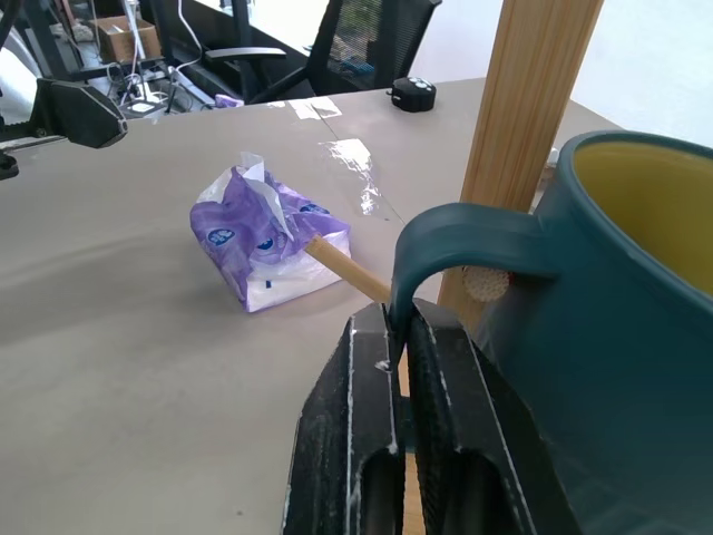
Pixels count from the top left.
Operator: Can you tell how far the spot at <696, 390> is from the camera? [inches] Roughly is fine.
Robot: Depth: 3 inches.
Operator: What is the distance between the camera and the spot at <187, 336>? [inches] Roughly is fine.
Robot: The spot at <187, 336> sits about 13 inches away.
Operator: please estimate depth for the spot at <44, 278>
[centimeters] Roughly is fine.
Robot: It's about 36 centimeters away.
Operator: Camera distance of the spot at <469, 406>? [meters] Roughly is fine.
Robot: About 0.06 meters.
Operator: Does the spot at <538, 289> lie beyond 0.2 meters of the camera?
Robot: No.
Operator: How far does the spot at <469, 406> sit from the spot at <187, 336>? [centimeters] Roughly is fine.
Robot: About 29 centimeters.
